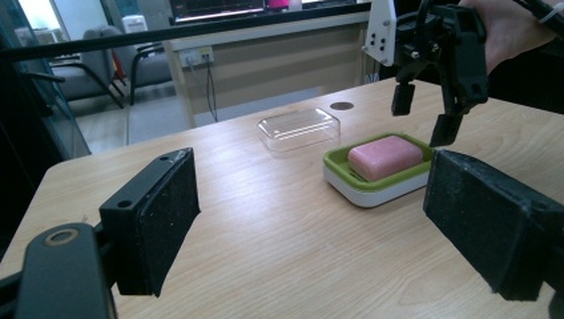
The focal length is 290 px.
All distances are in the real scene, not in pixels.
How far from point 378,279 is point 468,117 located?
378 millimetres

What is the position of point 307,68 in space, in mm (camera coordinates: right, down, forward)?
(146, -518, 1637)

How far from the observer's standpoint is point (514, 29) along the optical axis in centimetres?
26.9

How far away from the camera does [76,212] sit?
1.252 ft

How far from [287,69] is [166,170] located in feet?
5.255

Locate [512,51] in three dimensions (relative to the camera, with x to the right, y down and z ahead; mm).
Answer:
(223, -105, 277)

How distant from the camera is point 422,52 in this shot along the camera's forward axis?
9.96 inches

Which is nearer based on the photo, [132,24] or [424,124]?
[424,124]

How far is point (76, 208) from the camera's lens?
39.0 cm

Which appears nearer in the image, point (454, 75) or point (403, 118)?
point (454, 75)

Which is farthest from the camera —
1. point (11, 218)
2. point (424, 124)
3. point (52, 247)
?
point (11, 218)

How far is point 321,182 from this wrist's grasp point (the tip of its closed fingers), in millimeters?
272

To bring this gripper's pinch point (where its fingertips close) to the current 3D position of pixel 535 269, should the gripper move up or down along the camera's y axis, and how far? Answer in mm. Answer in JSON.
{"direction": "down", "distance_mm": 23}

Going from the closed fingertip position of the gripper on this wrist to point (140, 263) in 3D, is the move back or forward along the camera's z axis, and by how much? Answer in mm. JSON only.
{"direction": "back", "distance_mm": 43}

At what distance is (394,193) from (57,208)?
17.33 inches

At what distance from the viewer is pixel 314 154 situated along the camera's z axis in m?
0.441

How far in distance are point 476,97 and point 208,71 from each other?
1.391 metres

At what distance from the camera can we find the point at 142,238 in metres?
0.068

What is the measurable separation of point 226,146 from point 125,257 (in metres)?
0.434

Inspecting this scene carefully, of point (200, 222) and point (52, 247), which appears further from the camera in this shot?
point (200, 222)

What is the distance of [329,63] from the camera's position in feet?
5.462

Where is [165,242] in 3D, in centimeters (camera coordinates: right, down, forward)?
(-3.2, 2.3, 7.9)

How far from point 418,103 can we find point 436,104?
3.3 centimetres

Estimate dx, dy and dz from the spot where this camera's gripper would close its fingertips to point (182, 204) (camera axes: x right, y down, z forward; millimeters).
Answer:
(-41, 12, -22)

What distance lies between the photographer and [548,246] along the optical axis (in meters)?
0.062

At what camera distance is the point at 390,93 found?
0.626m

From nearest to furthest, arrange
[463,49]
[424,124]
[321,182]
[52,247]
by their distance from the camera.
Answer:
[52,247] → [463,49] → [321,182] → [424,124]
